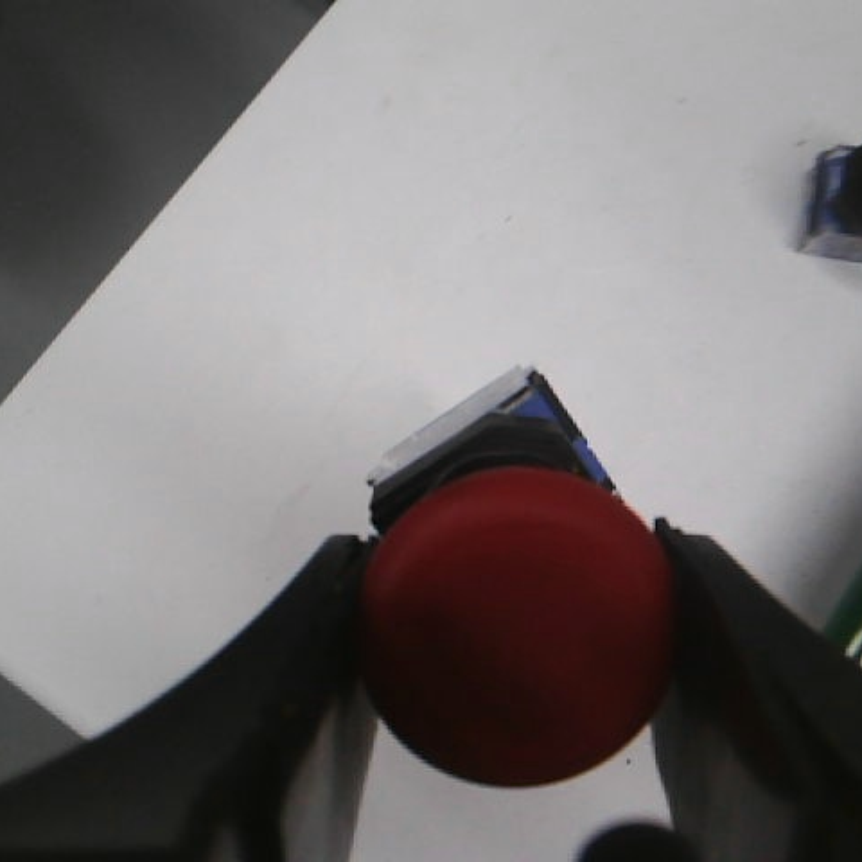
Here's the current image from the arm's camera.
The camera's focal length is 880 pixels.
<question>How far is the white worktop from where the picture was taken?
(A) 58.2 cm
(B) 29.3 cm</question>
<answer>B</answer>
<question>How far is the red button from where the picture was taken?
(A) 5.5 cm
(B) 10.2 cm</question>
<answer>B</answer>
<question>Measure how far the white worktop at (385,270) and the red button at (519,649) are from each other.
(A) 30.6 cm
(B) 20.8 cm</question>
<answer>B</answer>
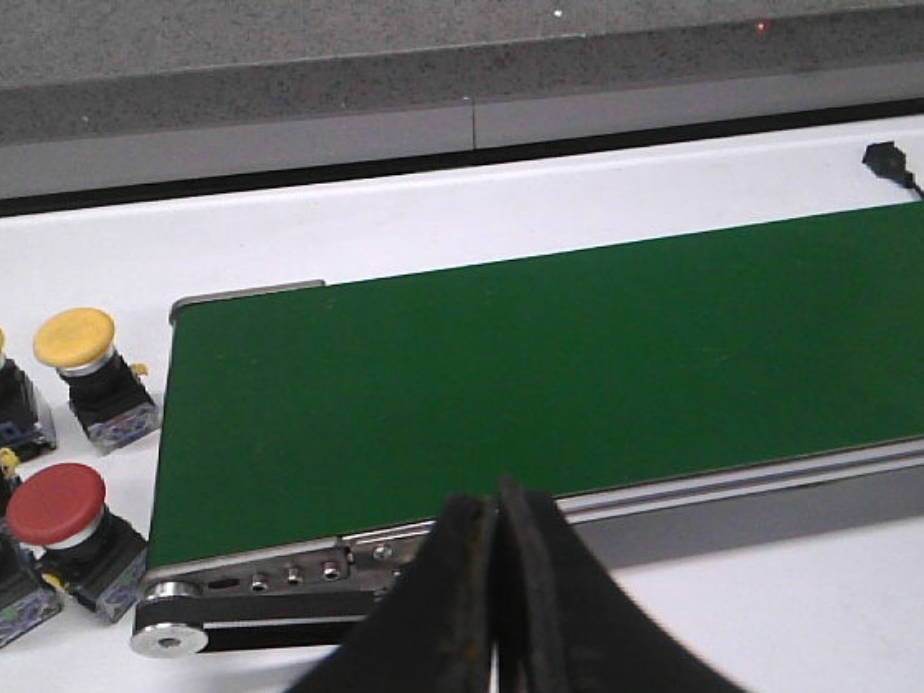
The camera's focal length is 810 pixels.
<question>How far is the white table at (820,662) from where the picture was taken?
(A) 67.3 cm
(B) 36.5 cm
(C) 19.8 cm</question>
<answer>B</answer>
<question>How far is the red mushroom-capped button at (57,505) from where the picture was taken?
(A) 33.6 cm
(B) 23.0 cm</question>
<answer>A</answer>
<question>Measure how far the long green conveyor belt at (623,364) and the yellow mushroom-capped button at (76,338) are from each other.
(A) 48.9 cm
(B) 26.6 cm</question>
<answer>B</answer>
